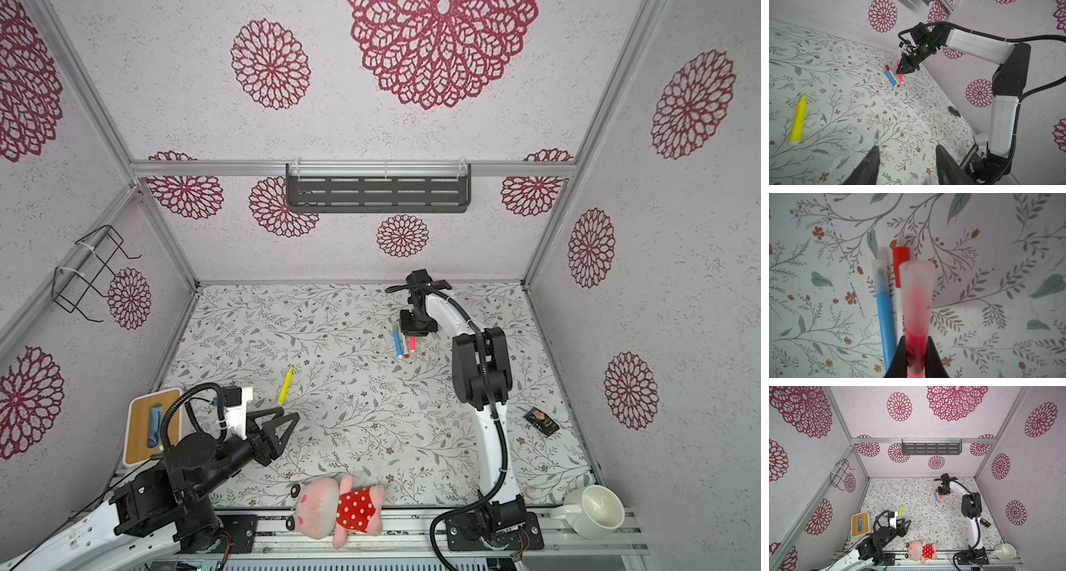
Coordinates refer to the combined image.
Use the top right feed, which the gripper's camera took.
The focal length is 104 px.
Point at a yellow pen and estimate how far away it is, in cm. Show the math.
Location: (799, 118)
Opposite edges: (793, 146), (805, 95)
Size in the image = sqrt((805 - 793)**2 + (146 - 95)**2) = 52 px
Physical size ~ 11.9 cm
Depth = focal length * physical size / size in the image = 104 * 11.9 / 52 = 23.8 cm
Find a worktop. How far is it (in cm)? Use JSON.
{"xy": [914, 112], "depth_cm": 46.4}
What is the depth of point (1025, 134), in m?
0.529
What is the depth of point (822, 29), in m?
0.492
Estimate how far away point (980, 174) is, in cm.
39.0
